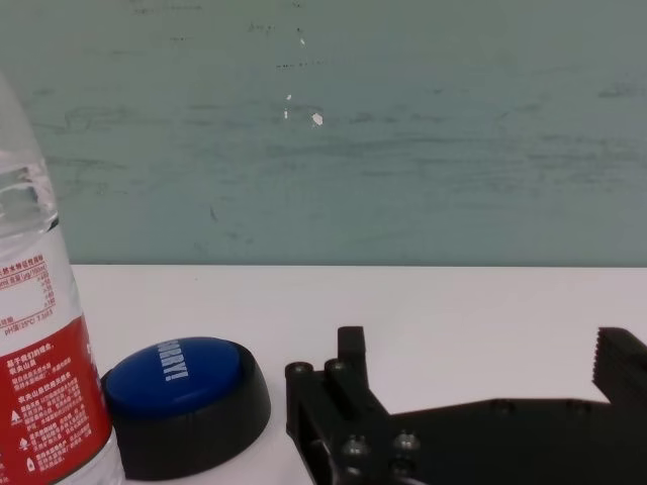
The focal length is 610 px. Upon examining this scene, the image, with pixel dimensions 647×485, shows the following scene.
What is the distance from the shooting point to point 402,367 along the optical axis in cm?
35.3

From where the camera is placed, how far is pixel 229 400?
0.285 metres

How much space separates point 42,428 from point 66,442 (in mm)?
11

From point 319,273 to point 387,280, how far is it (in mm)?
61

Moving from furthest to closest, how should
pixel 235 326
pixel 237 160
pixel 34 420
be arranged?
pixel 237 160, pixel 235 326, pixel 34 420

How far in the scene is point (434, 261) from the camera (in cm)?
49.9

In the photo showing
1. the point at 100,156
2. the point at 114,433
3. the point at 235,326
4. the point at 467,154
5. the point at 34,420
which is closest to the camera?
the point at 34,420

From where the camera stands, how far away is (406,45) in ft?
1.460

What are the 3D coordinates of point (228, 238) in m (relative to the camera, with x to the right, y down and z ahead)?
(-0.092, -0.011, 0.542)

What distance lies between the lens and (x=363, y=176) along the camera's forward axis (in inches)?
19.24

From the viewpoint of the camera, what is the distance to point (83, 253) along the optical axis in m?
0.591

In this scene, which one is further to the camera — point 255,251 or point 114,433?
point 255,251

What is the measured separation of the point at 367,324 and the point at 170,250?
23.8 cm

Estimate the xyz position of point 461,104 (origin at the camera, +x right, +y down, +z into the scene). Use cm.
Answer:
(9.4, -10.7, 45.0)

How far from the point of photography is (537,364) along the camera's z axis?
34.4cm

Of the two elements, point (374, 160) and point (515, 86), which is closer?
point (515, 86)

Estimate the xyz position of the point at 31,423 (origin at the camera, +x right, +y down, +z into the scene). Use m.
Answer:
(-0.104, 0.060, 0.214)

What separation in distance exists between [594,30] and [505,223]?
0.146m

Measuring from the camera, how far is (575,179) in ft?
1.476

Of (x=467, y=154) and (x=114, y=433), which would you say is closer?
(x=114, y=433)

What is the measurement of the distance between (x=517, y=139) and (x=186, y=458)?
31.7 cm

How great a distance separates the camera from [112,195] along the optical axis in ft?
1.836

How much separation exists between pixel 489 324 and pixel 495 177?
4.96 inches
